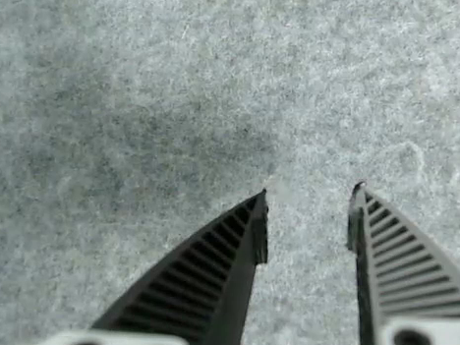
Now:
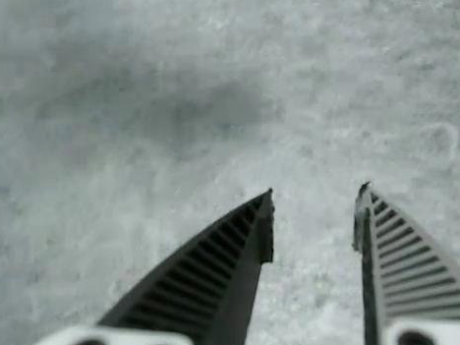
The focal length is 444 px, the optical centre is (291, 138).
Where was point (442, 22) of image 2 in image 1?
[407, 45]
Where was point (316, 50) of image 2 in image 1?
[284, 68]
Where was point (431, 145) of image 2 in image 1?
[397, 167]
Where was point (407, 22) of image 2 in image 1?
[373, 44]
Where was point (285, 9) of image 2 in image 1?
[257, 28]
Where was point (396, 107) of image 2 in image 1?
[362, 126]
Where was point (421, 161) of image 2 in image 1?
[387, 182]
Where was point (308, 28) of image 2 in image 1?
[277, 47]
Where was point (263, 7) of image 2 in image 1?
[236, 26]
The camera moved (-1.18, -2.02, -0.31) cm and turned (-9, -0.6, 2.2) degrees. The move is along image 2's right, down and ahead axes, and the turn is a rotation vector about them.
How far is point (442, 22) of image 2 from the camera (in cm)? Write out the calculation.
Match in image 1: (407, 45)
Lens distortion: small
Without the rotation = (407, 45) rotated by (9, 0.6, -2.2) degrees = (412, -36)
Parallax in y = -36 - 22 = -58 px
Pixels from centre = -36 - 138 = -174 px
Depth = (focal length * move down - pixels from centre * move ahead) / parallax = (444 * (-2.02) - (-174) * (-0.31)) / (-58) = (-896.88 - 53.94) / (-58) = -950.82 / (-58) = 16.4 cm
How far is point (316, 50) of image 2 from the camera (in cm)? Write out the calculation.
Match in image 1: (284, 68)
Lens distortion: small
Without the rotation = (284, 68) rotated by (9, 0.6, -2.2) degrees = (284, -6)
Parallax in y = -6 - 50 = -56 px
Pixels from centre = -6 - 138 = -144 px
Depth = (focal length * move down - pixels from centre * move ahead) / parallax = (444 * (-2.02) - (-144) * (-0.31)) / (-56) = (-896.88 - 44.64) / (-56) = -941.52 / (-56) = 16.8 cm
